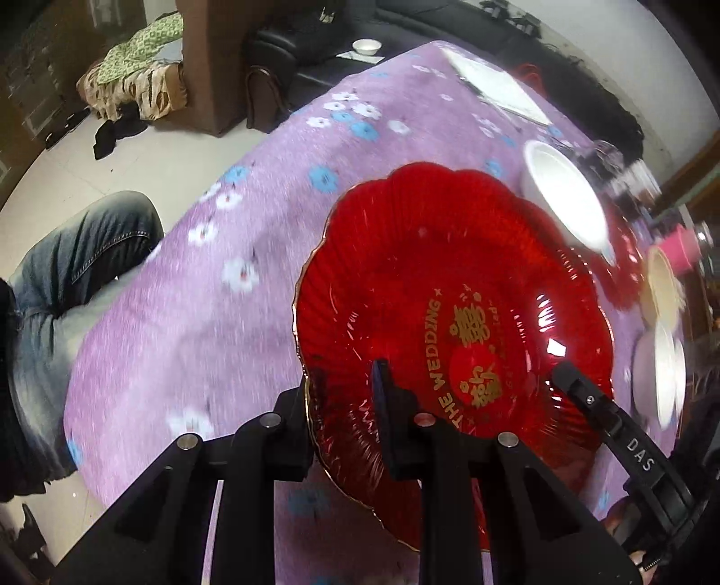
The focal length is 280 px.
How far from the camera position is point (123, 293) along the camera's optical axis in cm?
13.5

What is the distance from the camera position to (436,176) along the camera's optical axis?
0.134m

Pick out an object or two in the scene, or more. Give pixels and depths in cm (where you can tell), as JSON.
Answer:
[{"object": "red scalloped glass plate", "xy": [432, 288]}, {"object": "purple flowered tablecloth", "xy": [216, 252], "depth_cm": 15.2}]

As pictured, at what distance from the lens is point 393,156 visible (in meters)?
0.208

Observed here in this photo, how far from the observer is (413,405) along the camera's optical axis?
8.6 centimetres

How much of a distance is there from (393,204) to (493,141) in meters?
0.242

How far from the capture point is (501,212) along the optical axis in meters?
0.152

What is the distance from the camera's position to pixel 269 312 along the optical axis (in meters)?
0.149

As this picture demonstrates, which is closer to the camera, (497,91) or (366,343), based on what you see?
(366,343)

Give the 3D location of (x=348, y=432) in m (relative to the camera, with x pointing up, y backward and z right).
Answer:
(-0.053, -0.097, 0.001)

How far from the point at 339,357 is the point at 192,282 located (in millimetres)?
98

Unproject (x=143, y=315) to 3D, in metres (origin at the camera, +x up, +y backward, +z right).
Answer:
(-0.012, -0.132, -0.119)

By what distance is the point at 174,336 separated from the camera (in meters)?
0.133

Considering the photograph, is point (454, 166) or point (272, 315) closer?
point (272, 315)

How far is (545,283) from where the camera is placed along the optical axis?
15.1 cm

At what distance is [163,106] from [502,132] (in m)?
1.478

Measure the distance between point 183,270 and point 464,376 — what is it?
17.3 centimetres

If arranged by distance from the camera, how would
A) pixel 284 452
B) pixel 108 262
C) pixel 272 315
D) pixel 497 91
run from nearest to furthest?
pixel 284 452 < pixel 272 315 < pixel 497 91 < pixel 108 262
